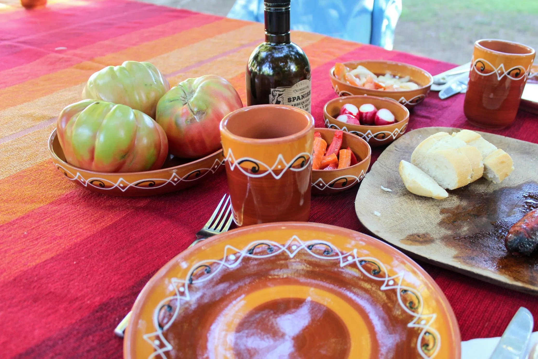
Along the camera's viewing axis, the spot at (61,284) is 503 mm out.
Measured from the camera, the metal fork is 543 mm away.
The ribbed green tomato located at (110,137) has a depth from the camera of 561 mm.
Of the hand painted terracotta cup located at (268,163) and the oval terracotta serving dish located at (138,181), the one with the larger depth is the oval terracotta serving dish.
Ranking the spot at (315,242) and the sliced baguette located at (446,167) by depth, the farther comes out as the sliced baguette located at (446,167).
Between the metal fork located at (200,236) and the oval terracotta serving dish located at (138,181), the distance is 91 mm.
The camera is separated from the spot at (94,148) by 564 mm.
